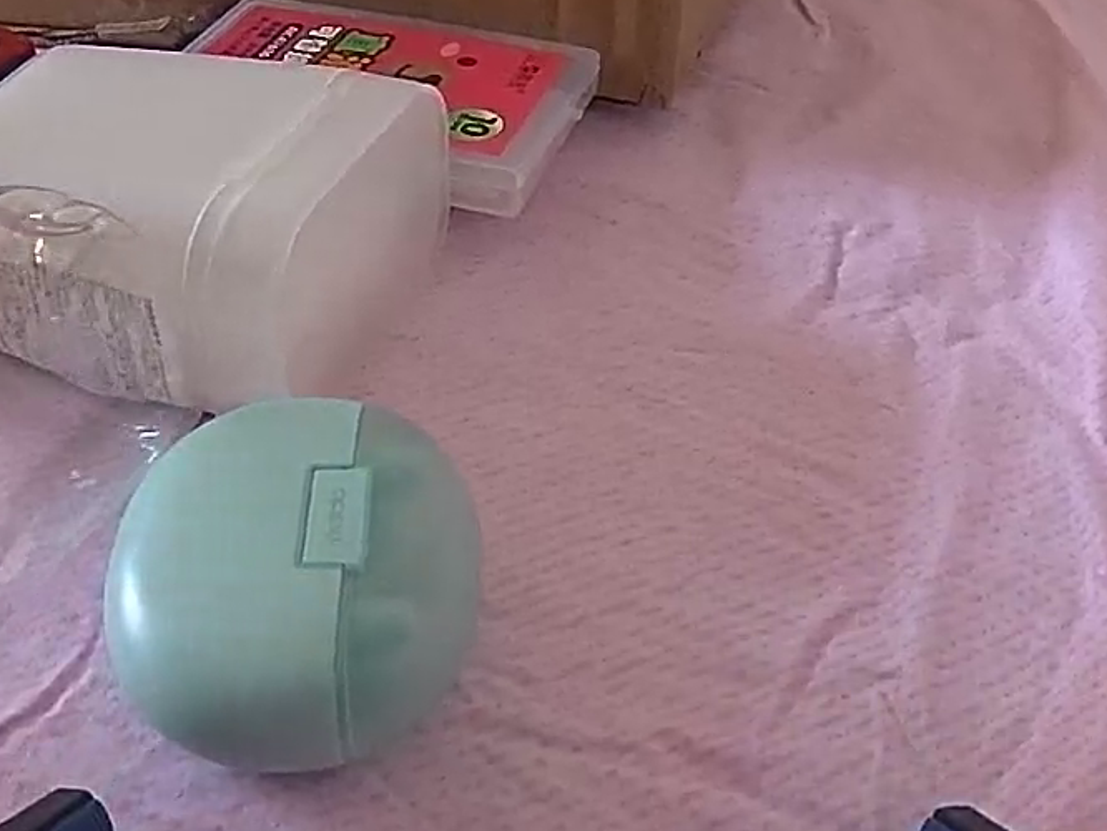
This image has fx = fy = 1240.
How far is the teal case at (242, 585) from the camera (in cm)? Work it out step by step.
Real span: about 5.0 cm
Edges: (105, 585), (479, 585)
Apparent span = 479 - 105 = 374 px
Depth = focal length * real span / apparent span = 1240 * 5.0 / 374 = 16.6 cm
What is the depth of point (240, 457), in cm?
17.0
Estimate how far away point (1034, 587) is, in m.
0.179
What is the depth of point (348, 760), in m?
0.154
